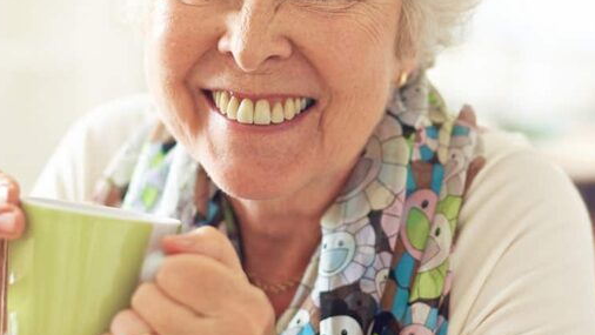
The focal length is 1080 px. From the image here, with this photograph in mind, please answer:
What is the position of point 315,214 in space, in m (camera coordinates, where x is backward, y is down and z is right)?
(-1.24, 0.05, 0.02)

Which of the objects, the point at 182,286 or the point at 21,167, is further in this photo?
the point at 21,167

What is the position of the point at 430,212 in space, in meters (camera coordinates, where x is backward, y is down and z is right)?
(-1.19, 0.05, 0.15)

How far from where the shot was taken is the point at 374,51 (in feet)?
3.59

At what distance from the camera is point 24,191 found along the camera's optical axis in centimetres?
221

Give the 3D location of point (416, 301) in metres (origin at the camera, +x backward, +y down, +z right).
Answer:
(-1.14, 0.14, 0.13)

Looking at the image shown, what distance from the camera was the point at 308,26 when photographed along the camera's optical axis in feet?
3.43

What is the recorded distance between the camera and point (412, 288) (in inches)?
45.3

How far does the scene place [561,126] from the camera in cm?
627

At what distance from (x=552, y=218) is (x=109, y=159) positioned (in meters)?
0.57

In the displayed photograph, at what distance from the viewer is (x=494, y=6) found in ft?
27.1

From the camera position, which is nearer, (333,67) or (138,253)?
(138,253)

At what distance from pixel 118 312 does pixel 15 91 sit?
1487mm

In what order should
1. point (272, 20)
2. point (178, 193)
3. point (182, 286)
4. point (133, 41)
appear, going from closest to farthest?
1. point (182, 286)
2. point (272, 20)
3. point (178, 193)
4. point (133, 41)

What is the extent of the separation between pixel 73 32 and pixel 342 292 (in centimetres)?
118

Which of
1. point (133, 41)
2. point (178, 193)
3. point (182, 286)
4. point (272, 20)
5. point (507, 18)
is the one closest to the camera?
point (182, 286)

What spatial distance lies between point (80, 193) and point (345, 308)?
1.34 feet

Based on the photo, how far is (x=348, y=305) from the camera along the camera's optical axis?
1.14 metres

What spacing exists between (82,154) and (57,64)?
0.82 metres

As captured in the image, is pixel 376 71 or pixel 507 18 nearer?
pixel 376 71

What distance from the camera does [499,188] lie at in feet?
3.92

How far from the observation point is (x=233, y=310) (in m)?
0.80

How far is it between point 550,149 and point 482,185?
4629mm
